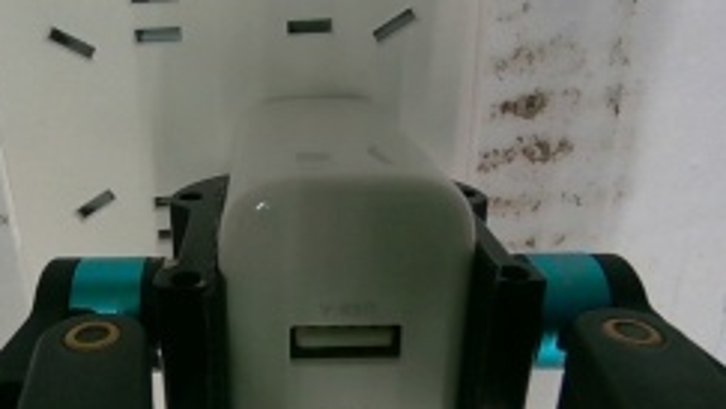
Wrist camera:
### How far does the surface at 46,401 lie from the point of view of this shot?
(A) 0.337 m
(B) 0.059 m
(C) 0.105 m
(D) 0.188 m
(B)

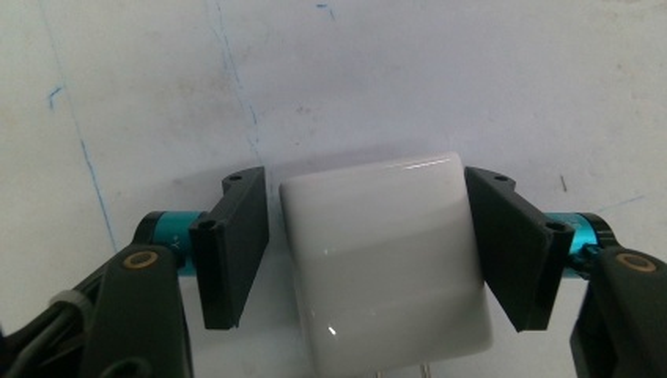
### How far does the white plug-in charger at 378,260 lie from the point of view of this shot?
(A) 0.146 m
(B) 0.267 m
(C) 0.080 m
(D) 0.044 m
(C)

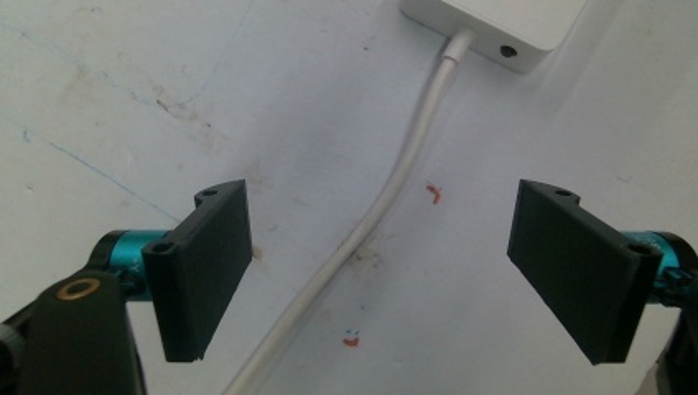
### How far does the scuffed mat at 124,99 lie from the point of view of this shot?
(A) 0.448 m
(B) 0.223 m
(C) 0.903 m
(D) 1.819 m
(B)

